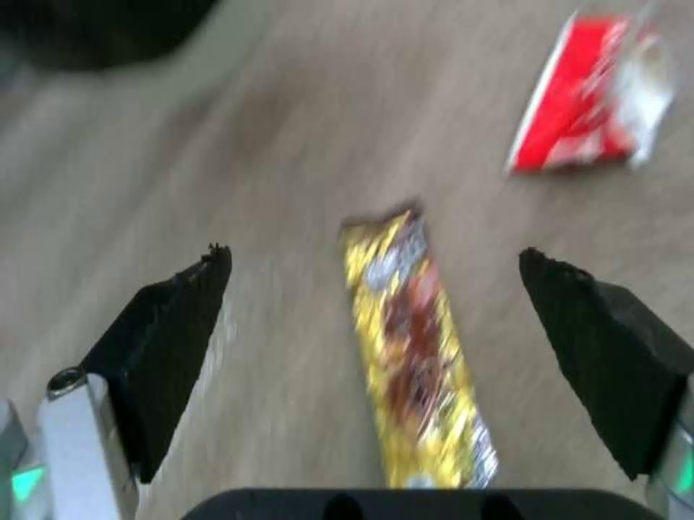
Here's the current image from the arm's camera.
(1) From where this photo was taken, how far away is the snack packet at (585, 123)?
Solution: About 30.2 cm
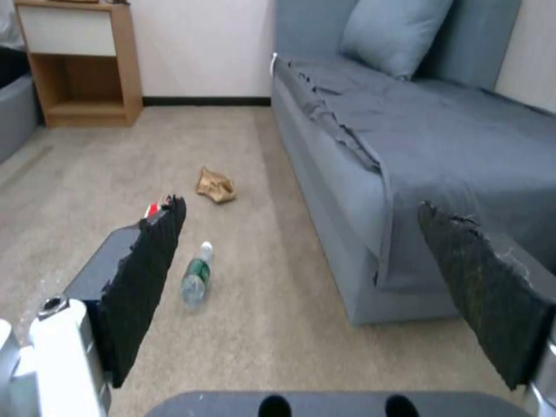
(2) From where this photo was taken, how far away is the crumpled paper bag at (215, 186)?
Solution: About 105.6 cm
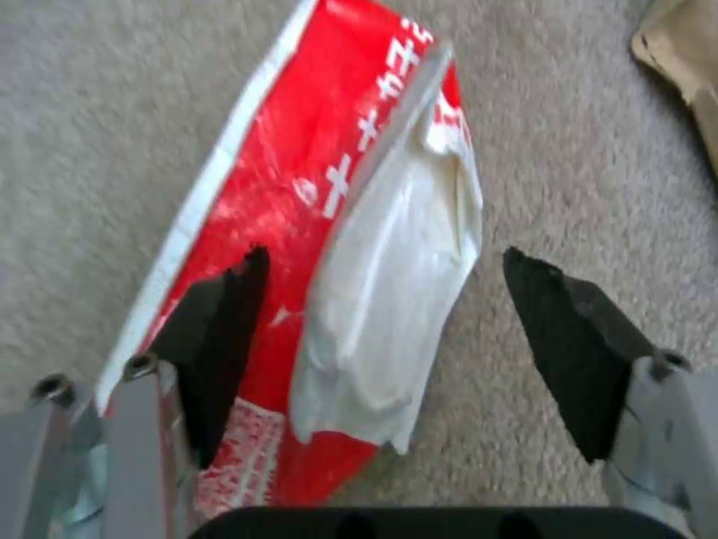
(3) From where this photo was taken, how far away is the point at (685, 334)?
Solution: About 16.4 cm
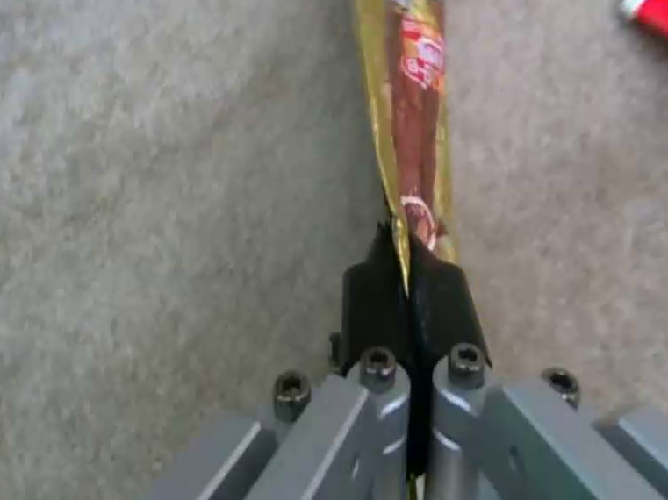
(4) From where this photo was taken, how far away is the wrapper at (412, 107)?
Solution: About 13.7 cm
